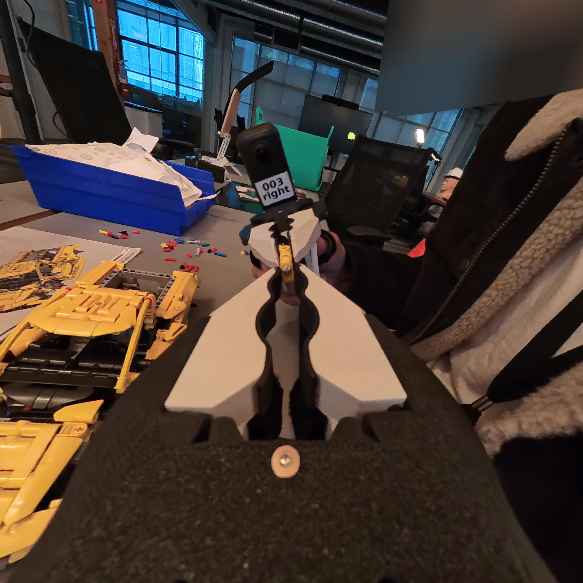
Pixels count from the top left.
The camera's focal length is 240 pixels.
1. Is the point at column 480, row 235 further away from the camera than the point at column 556, row 573?
A: No B: Yes
B
2. Determine whether the point at column 165, row 364 is located at a distance greater than 20 centimetres from the camera.
A: Yes B: No
B
3. How far is the point at column 23, row 279 from where the picture was taken?
A: 29.8 centimetres B: 14.8 centimetres C: 21.0 centimetres
A
4. Please report the distance between the lens and the point at column 405, row 214.
A: 156.8 centimetres B: 339.0 centimetres C: 732.9 centimetres
B
5. Which is farther out, the point at column 480, row 362 or the point at column 419, row 352?
A: the point at column 480, row 362 B: the point at column 419, row 352
B
6. What is the distance between the point at column 23, row 279 and the point at column 556, row 573, measured point to point?
A: 27.3 centimetres B: 51.5 centimetres
B
7. Measure the point at column 419, row 352 to the point at column 480, row 362, straight line.
A: 8.1 centimetres B: 12.5 centimetres
A
8. how far is the point at column 480, row 235 from the point at column 165, row 364 in real life
A: 30.3 centimetres B: 193.9 centimetres C: 104.4 centimetres D: 56.2 centimetres
A
